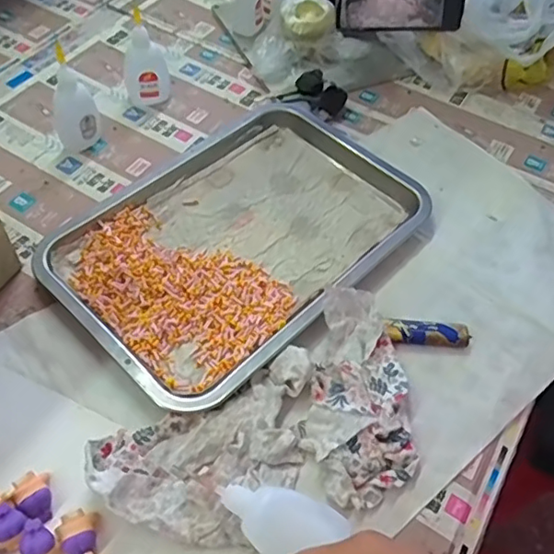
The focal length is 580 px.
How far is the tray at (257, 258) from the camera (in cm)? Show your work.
Opposite edges: (102, 349), (342, 134)
Physical span ≈ 28.3 cm
Span in the image = sqrt((342 - 102)^2 + (349 - 134)^2) = 322 px
Depth = focal length * physical span / span in the image = 580 * 28.3 / 322 = 51.0 cm
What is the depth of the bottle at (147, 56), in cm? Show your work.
Opposite edges: (134, 8), (162, 103)
Physical span ≈ 10.2 cm
Span in the image = sqrt((162 - 134)^2 + (103 - 8)^2) = 99 px
Depth = focal length * physical span / span in the image = 580 * 10.2 / 99 = 59.8 cm
